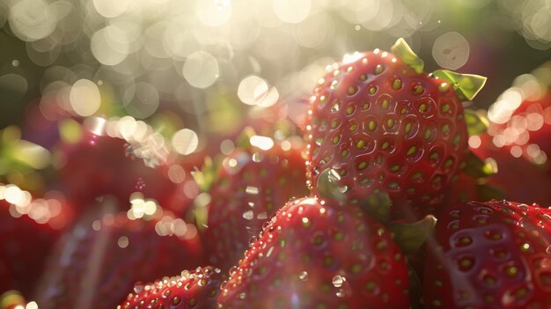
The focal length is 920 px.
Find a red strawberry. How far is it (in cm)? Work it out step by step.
Position in the image: (390, 128)
Opposite edges: (309, 111), (466, 144)
Span in pixels = sqrt((466 - 309)**2 + (144 - 111)**2) = 160 px
Actual span ~ 3.1 cm
Depth = focal length * actual span / span in pixels = 920 * 3.1 / 160 = 17.8 cm
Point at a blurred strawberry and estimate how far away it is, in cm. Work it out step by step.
Position in the image: (125, 170)
Opposite edges: (62, 159), (195, 186)
Span in pixels = sqrt((195 - 62)**2 + (186 - 159)**2) = 136 px
Actual span ~ 3.8 cm
Depth = focal length * actual span / span in pixels = 920 * 3.8 / 136 = 25.7 cm
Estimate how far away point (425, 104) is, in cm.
17.8
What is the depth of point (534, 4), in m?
0.34
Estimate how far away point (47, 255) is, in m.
0.21
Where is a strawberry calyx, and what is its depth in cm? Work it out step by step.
Position in the image: (453, 78)
Opposite edges: (391, 47), (479, 91)
Span in pixels = sqrt((479 - 391)**2 + (91 - 47)**2) = 98 px
Actual span ~ 2.0 cm
Depth = focal length * actual span / span in pixels = 920 * 2.0 / 98 = 18.8 cm
